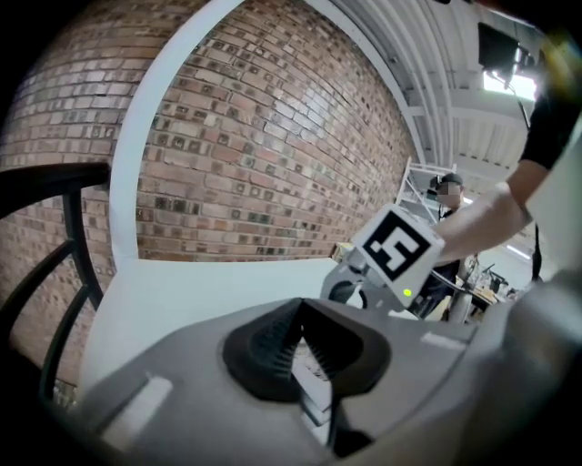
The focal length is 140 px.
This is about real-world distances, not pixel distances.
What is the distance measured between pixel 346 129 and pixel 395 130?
894 mm

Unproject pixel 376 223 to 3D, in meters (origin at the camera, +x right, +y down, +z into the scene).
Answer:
(0.081, -0.007, 0.124)

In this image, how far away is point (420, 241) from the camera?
0.288ft

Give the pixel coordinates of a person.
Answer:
(445, 197)

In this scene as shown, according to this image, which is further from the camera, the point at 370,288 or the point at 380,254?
the point at 370,288

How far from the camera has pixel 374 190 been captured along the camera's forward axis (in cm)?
115.7

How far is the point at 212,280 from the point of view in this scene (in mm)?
297

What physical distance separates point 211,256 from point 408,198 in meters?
2.110

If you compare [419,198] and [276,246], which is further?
[419,198]

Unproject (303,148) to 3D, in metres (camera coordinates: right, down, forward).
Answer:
(0.048, -0.427, 0.654)

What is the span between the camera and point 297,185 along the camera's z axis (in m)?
0.714

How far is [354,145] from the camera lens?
2.732ft

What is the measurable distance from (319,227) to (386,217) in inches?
31.80

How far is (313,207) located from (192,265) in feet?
2.255

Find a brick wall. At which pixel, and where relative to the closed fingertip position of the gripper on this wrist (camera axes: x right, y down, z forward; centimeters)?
(272,136), offset (-10.7, -48.1, 44.2)

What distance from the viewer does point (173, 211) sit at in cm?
43.9

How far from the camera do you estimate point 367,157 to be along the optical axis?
952mm

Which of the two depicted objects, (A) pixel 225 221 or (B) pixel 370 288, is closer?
(B) pixel 370 288

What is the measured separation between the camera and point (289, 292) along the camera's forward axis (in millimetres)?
352
